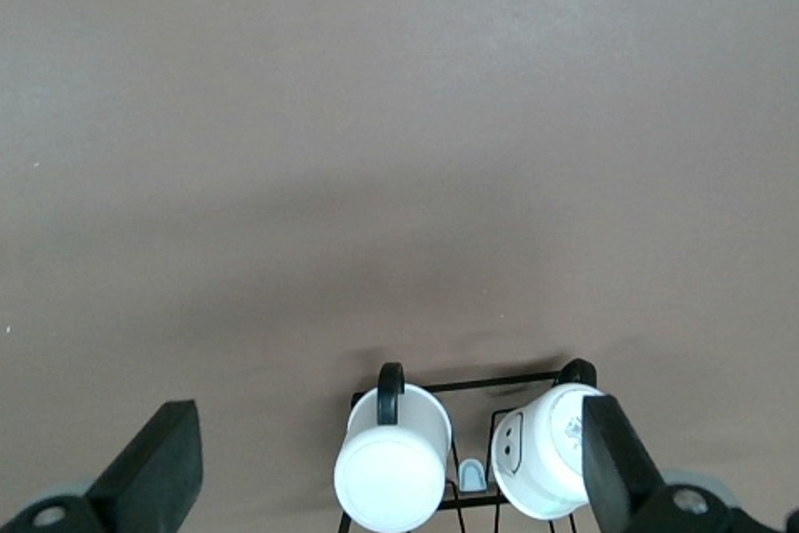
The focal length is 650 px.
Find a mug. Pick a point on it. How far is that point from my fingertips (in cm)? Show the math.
Where the fingertips would meet: pixel (392, 408), depth: about 16.4 cm
Mug: pixel (391, 458), depth: about 48.5 cm
Forward = object depth - fingertip depth = 48.5 - 16.4 = 32.1 cm
Right of the fingertips: about -2.2 cm
Down from the fingertips: about 15.5 cm
Total distance = sqrt(forward^2 + right^2 + down^2) = sqrt(32.1^2 + (-2.2)^2 + 15.5^2) = 35.7 cm
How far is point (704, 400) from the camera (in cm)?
64.1
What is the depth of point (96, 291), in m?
0.640
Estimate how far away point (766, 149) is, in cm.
60.3
